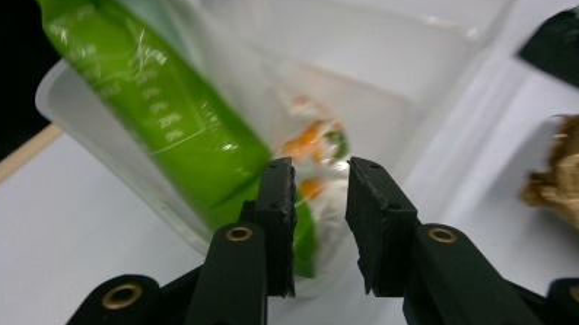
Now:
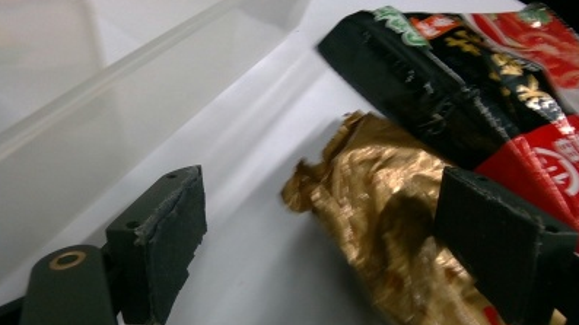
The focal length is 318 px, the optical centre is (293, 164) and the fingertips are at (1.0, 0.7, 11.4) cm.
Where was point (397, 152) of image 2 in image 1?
out of view
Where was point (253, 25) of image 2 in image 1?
[475, 53]
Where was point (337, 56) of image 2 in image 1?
[542, 56]
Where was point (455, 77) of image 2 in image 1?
out of view
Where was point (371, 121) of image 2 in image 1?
out of view
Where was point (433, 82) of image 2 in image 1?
out of view
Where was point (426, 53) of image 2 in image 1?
out of view
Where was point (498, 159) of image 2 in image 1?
out of view
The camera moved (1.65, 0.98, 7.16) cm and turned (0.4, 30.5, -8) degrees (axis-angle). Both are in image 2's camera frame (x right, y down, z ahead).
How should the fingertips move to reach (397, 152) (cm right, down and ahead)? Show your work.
Match in image 1: out of view, so can't triangulate
Estimated depth ≈ 11.5 cm
Right of the camera = (x - centre x) * depth / focal length = (397 - 293) * 11.5 / 318 = 3.8 cm
Down from the camera = (y - centre y) * depth / focal length = (152 - 164) * 11.5 / 318 = -0.4 cm
From the fingertips = (right, down, depth) - fingertips = (3.8, -0.4, 11.5) - (1.0, 0.7, 11.4) = (2.8, -1.1, 0.1) cm
Between the fingers? maybe
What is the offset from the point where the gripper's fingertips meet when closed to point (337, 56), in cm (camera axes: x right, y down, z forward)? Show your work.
Match in image 1: (542, 56)
Lens distortion: small
Corrected for the turn = (542, 56) rotated by (-0.4, -30.5, 8) degrees = (344, 99)
Shift in y = 99 - 56 = 43 px
Pixels from centre = 99 - 164 = -65 px
Depth = (focal length * move down - pixels from centre * move ahead) / shift = (318 * 0.98 - (-65) * 7.16) / 43 = (311.64 - (-465.4)) / 43 = 777.04 / 43 = 18.1 cm
Right of the camera = (x - centre x) * depth / focal length = (337 - 293) * 18.1 / 318 = 2.5 cm
Down from the camera = (y - centre y) * depth / focal length = (56 - 164) * 18.1 / 318 = -6.1 cm
From the fingertips = (right, down, depth) - fingertips = (2.5, -6.1, 18.1) - (1.0, 0.7, 11.4) = (1.5, -6.8, 6.7) cm
Between the fingers? no
